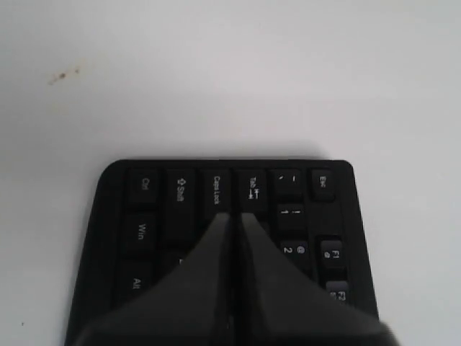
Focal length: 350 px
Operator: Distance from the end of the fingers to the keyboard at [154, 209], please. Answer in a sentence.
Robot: The Euclidean distance from the gripper fingertips to the keyboard at [154, 209] is 7.4 cm.
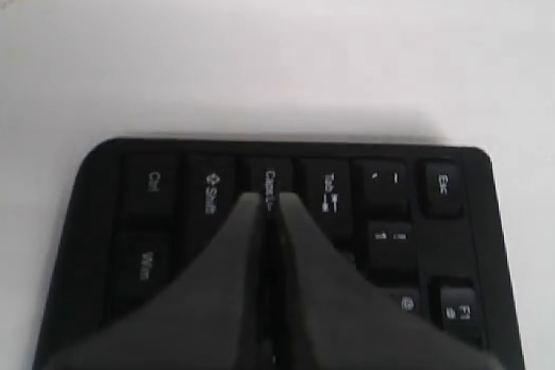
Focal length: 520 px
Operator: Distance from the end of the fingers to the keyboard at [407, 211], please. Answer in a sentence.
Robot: The Euclidean distance from the gripper fingertips to the keyboard at [407, 211] is 6.8 cm.
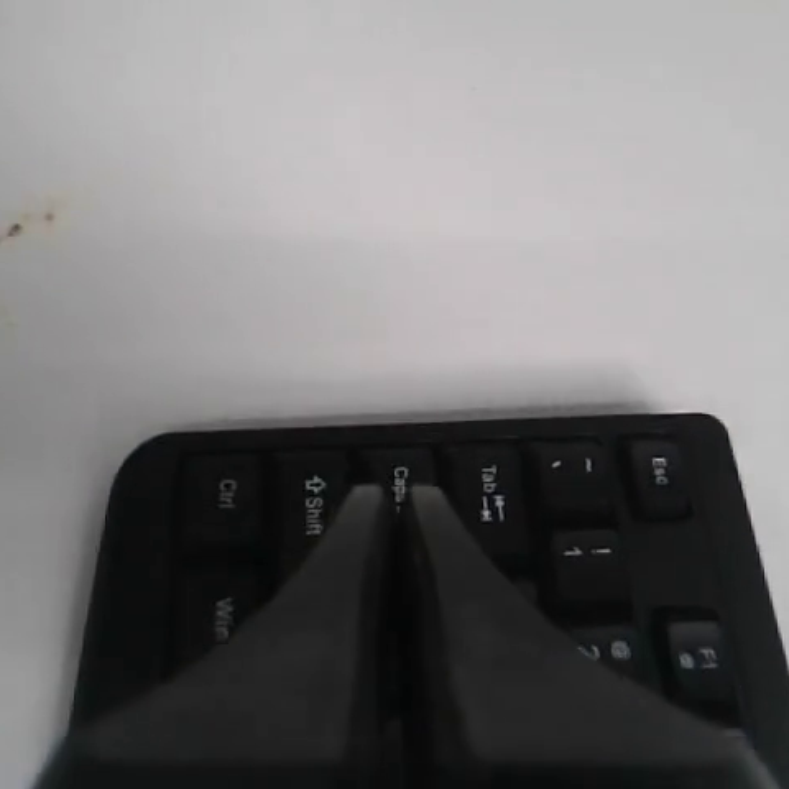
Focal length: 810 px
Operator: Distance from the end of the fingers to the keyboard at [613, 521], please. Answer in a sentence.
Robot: The Euclidean distance from the gripper fingertips to the keyboard at [613, 521] is 7.2 cm.
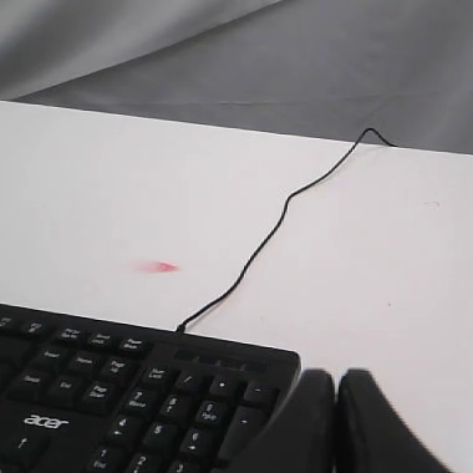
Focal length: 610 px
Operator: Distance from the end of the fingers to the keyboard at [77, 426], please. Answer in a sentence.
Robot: The Euclidean distance from the gripper fingertips to the keyboard at [77, 426] is 21.2 cm.
